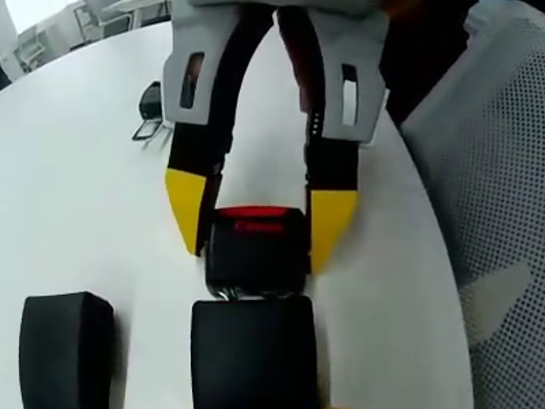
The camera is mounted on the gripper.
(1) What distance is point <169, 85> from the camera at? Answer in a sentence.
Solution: The distance between the lens and point <169, 85> is 12.3 centimetres.
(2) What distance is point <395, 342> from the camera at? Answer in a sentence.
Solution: The distance between the lens and point <395, 342> is 12.6 centimetres.
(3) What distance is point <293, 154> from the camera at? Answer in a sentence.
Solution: The distance between the lens and point <293, 154> is 20.8 centimetres.
